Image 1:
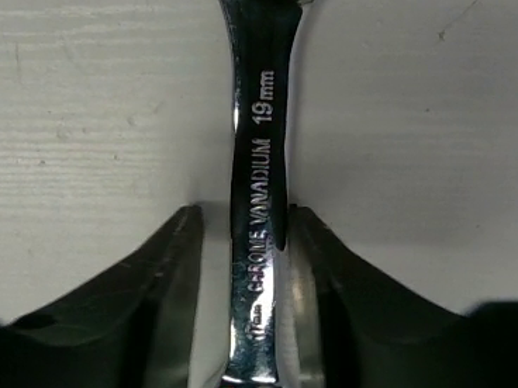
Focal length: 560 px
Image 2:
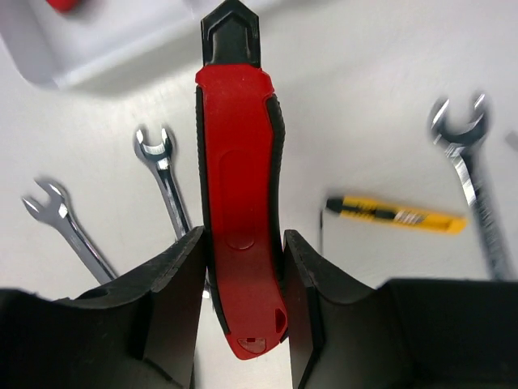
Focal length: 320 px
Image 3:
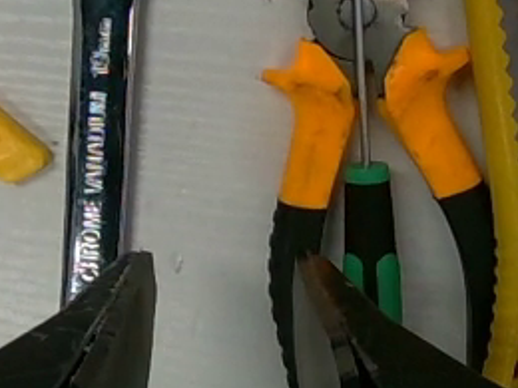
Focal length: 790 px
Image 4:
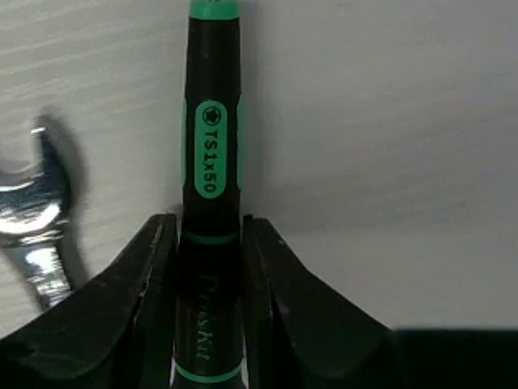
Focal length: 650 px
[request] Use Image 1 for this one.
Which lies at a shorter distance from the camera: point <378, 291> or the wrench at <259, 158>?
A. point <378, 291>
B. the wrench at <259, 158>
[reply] A
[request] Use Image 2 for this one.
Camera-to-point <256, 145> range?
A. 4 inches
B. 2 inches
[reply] A
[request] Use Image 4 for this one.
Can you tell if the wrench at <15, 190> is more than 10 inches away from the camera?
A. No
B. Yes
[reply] A
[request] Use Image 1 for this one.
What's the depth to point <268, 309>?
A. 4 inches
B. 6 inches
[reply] B
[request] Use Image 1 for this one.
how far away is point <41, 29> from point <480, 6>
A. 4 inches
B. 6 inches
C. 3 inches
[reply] A
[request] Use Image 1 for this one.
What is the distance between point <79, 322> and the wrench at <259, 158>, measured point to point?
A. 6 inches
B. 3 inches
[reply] B
